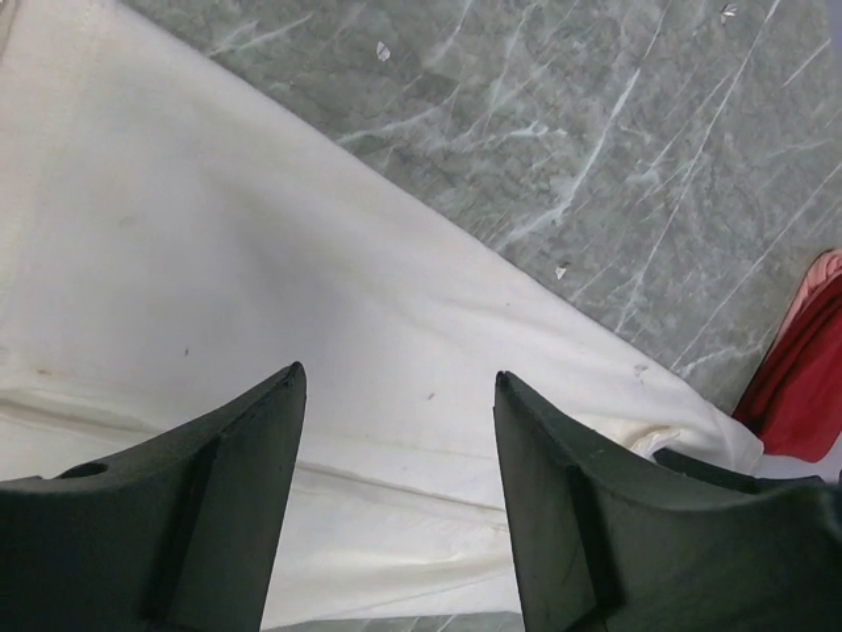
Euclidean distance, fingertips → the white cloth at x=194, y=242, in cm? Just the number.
11.2
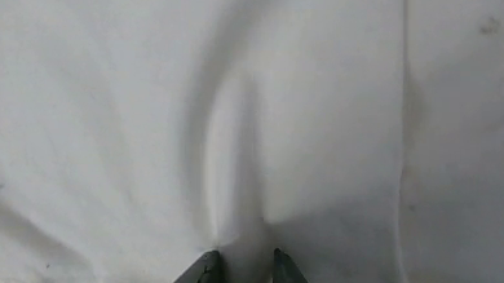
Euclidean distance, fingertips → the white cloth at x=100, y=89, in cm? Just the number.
6.8
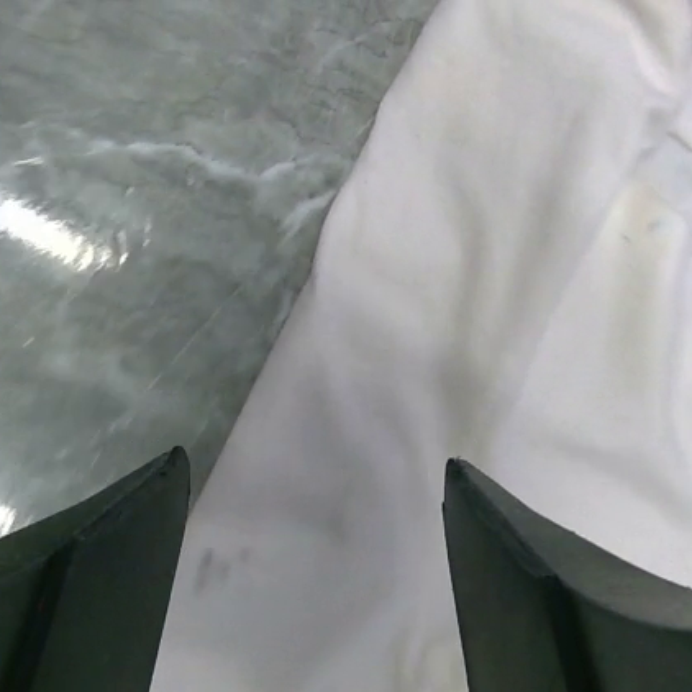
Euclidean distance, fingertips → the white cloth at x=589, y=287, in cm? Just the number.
15.6
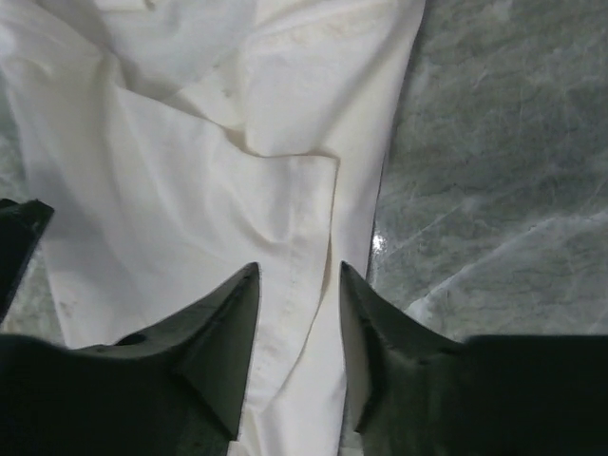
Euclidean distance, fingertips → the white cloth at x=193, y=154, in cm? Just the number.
11.1
